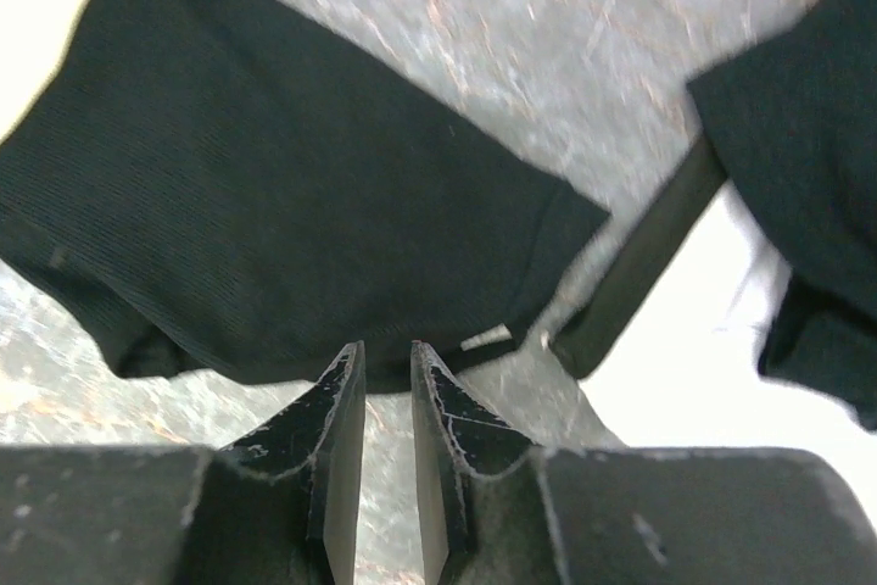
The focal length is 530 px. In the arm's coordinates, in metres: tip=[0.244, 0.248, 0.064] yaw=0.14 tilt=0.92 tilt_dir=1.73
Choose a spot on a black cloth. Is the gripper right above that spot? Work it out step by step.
Black cloth: at (261, 212)
Where the gripper would land: (391, 343)
Gap right in the picture ≈ -0.050 m
Gap up in the picture ≈ 0.049 m
Picture right, in the arm's axes = (cos(yaw), sin(yaw)) = (cos(0.14), sin(0.14)) = (0.990, 0.140)
Picture up, in the arm's axes = (-sin(yaw), cos(yaw)) = (-0.140, 0.990)
Move = gap right · picture right + gap up · picture up = -0.050 · (0.990, 0.140) + 0.049 · (-0.140, 0.990) = (-0.056, 0.042) m
Target = tip + move = (0.244, 0.248) + (-0.056, 0.042) = (0.188, 0.290) m
Length of the move = √((-0.056)² + 0.042²) = 0.070 m
Lined up (within 0.02 m)? 0.070 ≥ 0.02, so no
